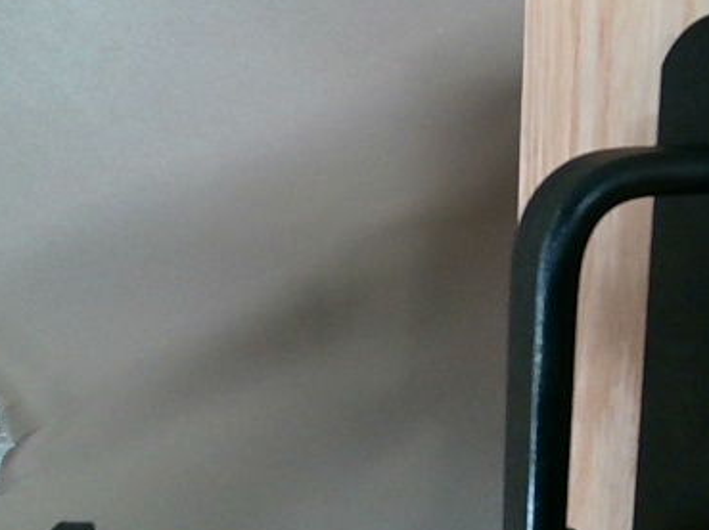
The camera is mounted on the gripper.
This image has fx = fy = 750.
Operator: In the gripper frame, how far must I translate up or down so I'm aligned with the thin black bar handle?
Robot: Approximately 7.2 cm up.
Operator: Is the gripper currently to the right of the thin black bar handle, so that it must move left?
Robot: no
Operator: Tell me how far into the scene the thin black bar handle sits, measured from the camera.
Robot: 12.1 cm from the camera.
